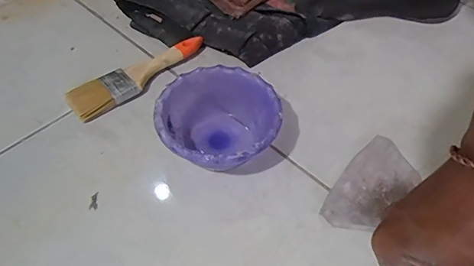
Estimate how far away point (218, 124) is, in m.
0.443
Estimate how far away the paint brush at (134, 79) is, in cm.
54.9
